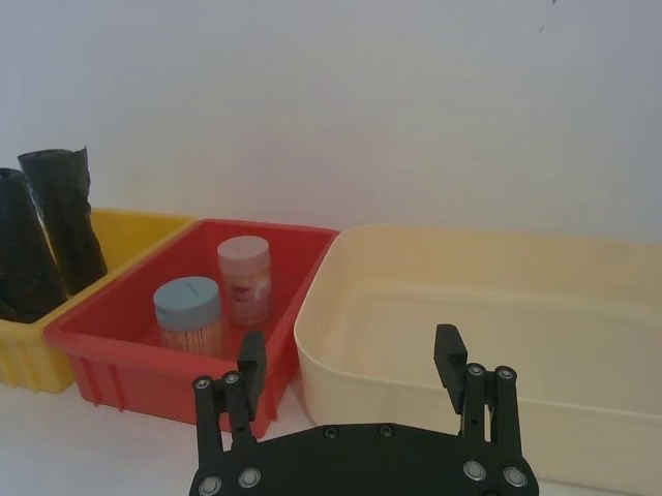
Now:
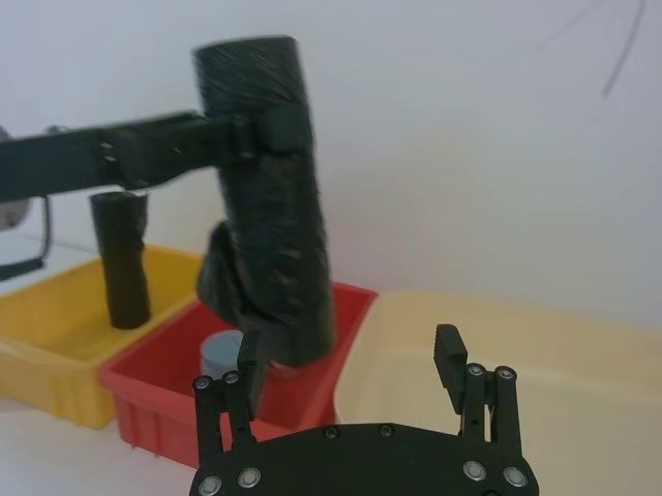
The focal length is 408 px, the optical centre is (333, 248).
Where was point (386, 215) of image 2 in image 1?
[340, 152]
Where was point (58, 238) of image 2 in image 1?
hidden
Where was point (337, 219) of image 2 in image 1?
[291, 161]
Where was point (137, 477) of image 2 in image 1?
[103, 432]
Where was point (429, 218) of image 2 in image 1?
[384, 150]
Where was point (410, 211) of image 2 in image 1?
[364, 145]
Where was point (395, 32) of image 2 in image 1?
out of view
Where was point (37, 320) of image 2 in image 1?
out of view
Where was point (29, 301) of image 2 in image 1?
out of view
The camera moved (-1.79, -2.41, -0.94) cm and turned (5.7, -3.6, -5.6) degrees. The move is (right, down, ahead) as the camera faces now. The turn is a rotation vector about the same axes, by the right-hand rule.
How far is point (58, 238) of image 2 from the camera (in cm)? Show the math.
Same point in image 1: hidden, so can't triangulate
Depth by eye ≈ 70.5 cm
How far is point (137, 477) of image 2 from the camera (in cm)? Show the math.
Same point in image 1: (103, 432)
Lens distortion: small
With the camera's turn undone = (103, 432) rotated by (-5.7, 3.6, 5.6) degrees = (107, 453)
Disparity in x = 107 - 137 = -30 px
Pixels from centre = 107 - 333 = -226 px
Depth = (focal length * move right - pixels from centre * move ahead) / disparity = (408 * (-1.79) - (-226) * (-0.94)) / (-30) = (-730.32 - 212.44) / (-30) = -942.76 / (-30) = 31.4 cm
